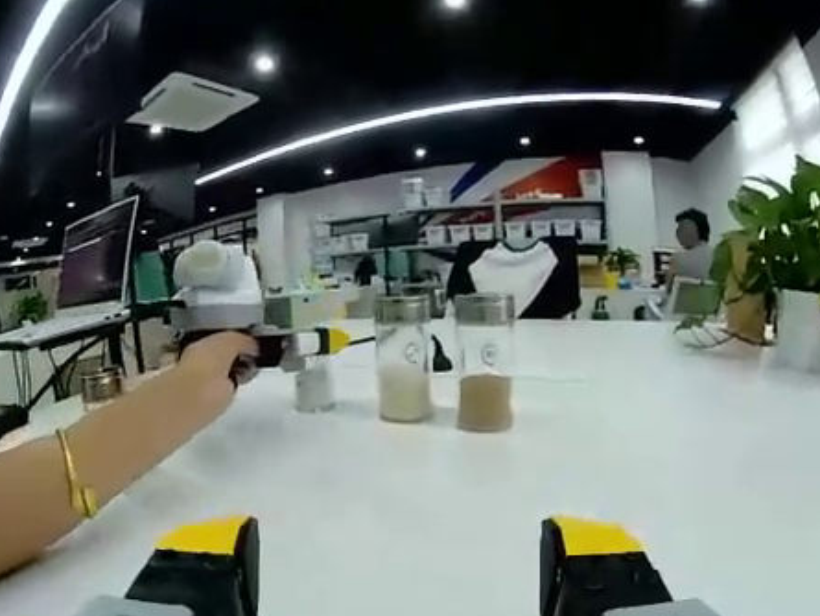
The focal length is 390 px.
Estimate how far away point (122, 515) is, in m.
0.21
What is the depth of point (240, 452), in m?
0.32
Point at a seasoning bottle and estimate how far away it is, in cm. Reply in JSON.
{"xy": [483, 312], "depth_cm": 32.6}
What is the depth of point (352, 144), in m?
4.96
